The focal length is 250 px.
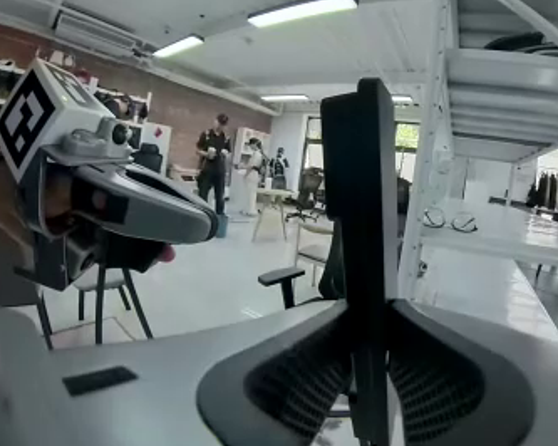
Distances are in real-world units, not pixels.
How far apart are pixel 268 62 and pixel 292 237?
2.952 metres

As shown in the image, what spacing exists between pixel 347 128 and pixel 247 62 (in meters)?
4.905

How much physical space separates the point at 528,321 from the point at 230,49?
188.29 inches

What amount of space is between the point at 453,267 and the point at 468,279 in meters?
0.174

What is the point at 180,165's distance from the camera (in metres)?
5.150

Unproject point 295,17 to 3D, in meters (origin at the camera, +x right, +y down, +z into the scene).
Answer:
(0.015, -1.892, 1.970)

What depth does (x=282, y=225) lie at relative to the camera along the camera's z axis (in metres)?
4.492

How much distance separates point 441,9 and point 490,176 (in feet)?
14.482

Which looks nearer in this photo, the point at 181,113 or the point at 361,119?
the point at 361,119

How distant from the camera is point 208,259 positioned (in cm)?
310.3

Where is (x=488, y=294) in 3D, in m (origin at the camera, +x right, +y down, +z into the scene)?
(0.948, 0.392, 0.930)

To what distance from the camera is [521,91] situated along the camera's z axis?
0.410 m

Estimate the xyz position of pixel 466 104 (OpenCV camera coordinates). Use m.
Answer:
(0.634, -0.412, 0.654)

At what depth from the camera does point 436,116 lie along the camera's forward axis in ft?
1.312

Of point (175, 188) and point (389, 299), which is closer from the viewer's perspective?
point (389, 299)

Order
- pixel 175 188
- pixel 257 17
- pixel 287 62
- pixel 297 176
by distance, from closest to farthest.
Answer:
pixel 175 188, pixel 257 17, pixel 287 62, pixel 297 176

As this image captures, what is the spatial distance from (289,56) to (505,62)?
3.950 metres

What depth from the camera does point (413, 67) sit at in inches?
113.90

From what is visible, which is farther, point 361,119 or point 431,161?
point 431,161

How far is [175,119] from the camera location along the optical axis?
479.9cm

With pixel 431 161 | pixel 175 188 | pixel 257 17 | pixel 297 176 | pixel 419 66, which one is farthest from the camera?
pixel 297 176

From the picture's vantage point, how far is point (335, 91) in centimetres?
393.0

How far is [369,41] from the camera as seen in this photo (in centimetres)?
256.6
